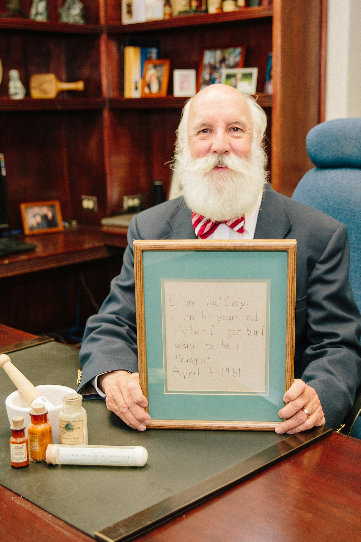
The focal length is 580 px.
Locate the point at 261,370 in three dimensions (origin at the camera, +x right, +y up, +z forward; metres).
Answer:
(0.13, -0.17, 0.96)

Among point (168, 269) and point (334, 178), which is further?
point (334, 178)

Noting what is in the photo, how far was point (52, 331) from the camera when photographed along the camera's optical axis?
362 cm

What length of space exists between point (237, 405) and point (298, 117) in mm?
2098

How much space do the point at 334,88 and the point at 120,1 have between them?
1.31 metres

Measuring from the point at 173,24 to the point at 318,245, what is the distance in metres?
1.98

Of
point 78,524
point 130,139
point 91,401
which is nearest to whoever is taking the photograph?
point 78,524

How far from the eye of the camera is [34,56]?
3355 mm

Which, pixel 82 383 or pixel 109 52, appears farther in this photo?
pixel 109 52

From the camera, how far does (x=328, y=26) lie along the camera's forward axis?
287 cm

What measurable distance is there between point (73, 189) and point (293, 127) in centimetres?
150

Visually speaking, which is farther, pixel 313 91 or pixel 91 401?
pixel 313 91

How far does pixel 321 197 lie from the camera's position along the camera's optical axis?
167 cm

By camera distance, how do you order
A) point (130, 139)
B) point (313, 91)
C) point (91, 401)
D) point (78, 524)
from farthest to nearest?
point (130, 139)
point (313, 91)
point (91, 401)
point (78, 524)

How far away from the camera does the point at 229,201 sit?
1.38m

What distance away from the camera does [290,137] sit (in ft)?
9.04

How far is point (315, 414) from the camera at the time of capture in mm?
1007

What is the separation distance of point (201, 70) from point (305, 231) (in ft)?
6.61

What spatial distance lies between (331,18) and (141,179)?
1.41 metres

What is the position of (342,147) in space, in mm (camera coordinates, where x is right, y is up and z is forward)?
(458, 349, 1639)

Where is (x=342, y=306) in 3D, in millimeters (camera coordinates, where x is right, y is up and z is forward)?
(367, -80, 1317)

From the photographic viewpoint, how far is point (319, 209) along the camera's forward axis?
1.66m

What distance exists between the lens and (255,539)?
2.39 ft
